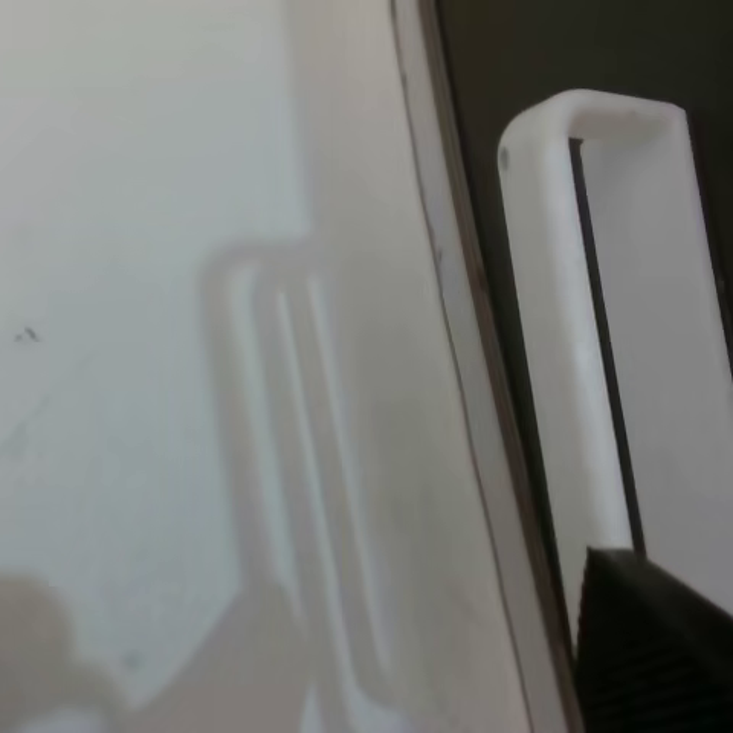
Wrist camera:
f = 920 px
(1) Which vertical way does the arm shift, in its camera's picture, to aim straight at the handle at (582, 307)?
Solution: That's a move up.
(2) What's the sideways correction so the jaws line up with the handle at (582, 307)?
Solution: Roughly 4 centimeters to the right for the handle at (582, 307).
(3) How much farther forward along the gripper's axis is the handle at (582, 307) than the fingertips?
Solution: Approximately 2 centimeters.
